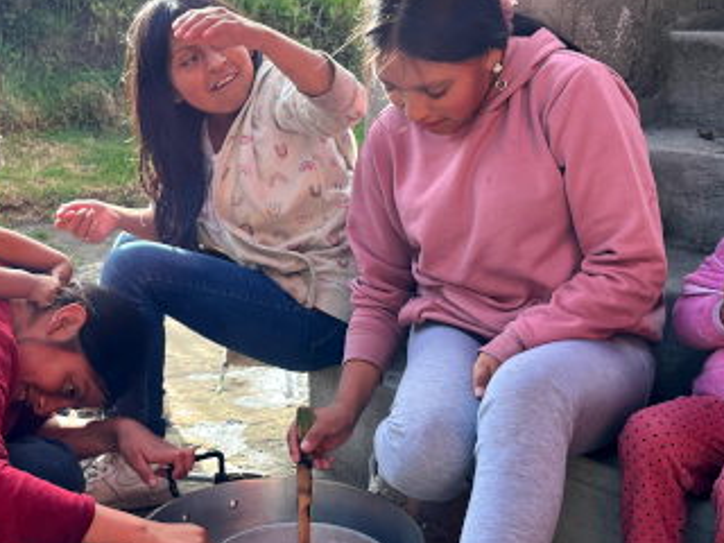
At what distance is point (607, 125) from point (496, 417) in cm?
58

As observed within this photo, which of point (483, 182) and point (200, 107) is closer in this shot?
point (483, 182)

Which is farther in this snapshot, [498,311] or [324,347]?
[324,347]

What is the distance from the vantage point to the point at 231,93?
2.69 metres

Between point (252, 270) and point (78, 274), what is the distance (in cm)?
203

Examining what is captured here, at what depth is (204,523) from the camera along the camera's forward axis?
2266 millimetres

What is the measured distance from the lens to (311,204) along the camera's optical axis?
8.84 ft

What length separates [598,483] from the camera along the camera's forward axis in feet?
6.90

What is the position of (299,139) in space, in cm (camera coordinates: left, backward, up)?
(15, -269, 33)

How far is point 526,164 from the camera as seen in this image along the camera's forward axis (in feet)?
6.87

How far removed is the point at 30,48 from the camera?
22.9 ft

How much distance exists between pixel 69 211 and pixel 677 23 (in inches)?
75.1

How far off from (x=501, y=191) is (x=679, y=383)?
600 millimetres

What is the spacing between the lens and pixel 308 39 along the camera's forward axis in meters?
7.10

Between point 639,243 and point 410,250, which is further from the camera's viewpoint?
point 410,250

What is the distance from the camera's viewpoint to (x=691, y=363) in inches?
90.3

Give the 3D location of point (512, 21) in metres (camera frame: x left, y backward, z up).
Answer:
(-0.30, -2.20, 0.50)

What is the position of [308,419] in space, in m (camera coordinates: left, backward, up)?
(0.10, -2.03, -0.27)

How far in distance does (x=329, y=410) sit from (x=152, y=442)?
53cm

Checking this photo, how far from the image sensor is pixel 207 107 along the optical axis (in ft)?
8.81

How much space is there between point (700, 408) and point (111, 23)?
5.95m
